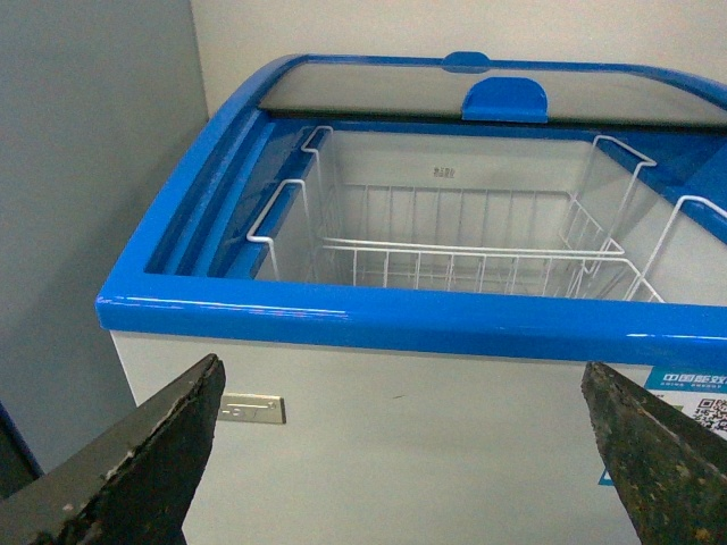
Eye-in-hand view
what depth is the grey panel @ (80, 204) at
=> 48.7 cm
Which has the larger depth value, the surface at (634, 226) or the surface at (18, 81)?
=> The surface at (634, 226)
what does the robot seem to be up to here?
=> it seems to be approaching an open chest freezer, maybe to put something in or work with its baskets.
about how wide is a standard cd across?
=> a standard cd is about 12 centimetres across.
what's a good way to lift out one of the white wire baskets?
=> hold it by the wire at both ends and lift it straight up so it stays level.
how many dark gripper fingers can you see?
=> two of them
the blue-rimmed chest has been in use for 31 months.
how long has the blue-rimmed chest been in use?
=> it's been in use for 31 months.
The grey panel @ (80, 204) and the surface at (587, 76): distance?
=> 65.8 cm
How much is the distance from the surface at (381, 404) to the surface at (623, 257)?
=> 43.6 cm
